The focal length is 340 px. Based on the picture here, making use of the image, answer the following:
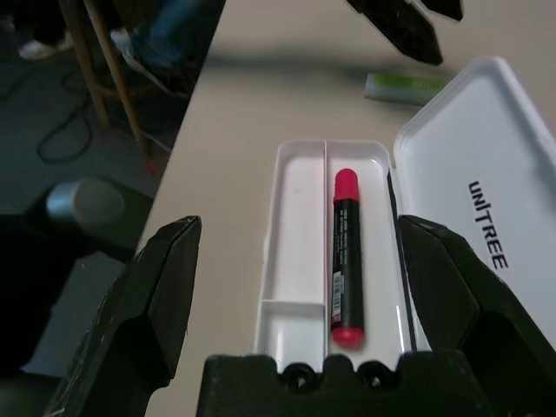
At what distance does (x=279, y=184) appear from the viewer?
10.21 inches

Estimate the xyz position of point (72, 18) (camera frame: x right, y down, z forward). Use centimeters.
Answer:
(-63.5, -60.1, 106.8)

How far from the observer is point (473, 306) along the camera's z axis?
7.8 cm

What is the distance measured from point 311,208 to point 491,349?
0.173 meters

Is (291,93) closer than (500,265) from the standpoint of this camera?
No

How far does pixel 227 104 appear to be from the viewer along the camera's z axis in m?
0.325

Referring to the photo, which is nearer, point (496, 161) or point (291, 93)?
point (496, 161)

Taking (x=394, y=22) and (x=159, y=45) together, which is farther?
(x=159, y=45)

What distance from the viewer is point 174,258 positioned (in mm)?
93

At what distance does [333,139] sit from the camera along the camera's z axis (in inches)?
11.38

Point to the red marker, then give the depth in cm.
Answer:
(347, 260), 20.5 cm

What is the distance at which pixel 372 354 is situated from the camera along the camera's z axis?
183mm

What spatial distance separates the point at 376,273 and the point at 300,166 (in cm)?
10.3

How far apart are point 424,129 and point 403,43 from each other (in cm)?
9.8

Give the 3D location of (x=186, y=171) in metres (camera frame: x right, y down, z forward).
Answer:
(-0.070, -0.030, 0.276)

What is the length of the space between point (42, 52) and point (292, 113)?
1905mm

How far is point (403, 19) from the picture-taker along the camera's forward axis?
0.897 ft

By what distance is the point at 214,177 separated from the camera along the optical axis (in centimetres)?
27.0
